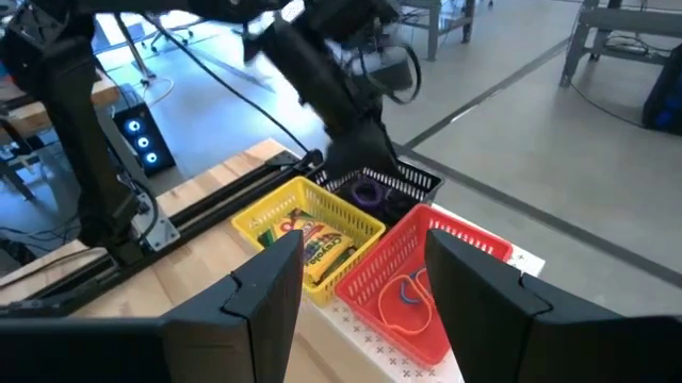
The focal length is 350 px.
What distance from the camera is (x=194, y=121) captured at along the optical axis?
9.436 ft

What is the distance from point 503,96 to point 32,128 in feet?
9.215

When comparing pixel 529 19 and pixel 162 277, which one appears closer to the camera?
pixel 162 277

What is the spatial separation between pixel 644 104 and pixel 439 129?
4.285 feet

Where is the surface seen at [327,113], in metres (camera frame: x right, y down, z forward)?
(-0.012, -0.081, 0.365)

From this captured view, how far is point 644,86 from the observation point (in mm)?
2518

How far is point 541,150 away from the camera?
211.5 cm

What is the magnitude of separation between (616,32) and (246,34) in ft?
10.573

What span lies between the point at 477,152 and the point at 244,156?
1710 mm

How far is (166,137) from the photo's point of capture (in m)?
2.710

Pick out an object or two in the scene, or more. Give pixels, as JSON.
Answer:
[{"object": "purple band", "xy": [368, 194]}]

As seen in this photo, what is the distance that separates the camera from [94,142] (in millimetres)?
467

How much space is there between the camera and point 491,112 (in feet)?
8.233

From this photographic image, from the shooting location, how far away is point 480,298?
0.245ft

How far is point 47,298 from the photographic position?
1.892 ft

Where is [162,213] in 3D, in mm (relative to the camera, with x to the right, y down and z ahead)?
(-353, 46, 689)

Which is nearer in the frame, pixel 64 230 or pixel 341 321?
pixel 341 321

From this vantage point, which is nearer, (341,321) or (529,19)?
(341,321)
